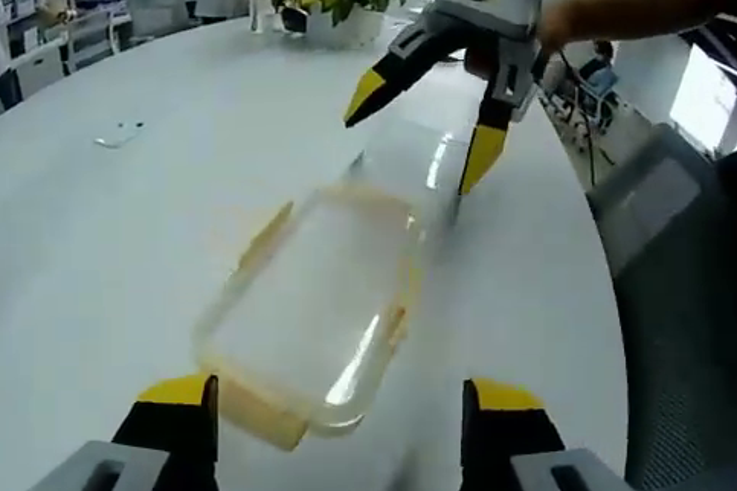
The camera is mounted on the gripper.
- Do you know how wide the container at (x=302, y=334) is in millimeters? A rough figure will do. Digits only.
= 123
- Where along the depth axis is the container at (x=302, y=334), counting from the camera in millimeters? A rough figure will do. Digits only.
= 183
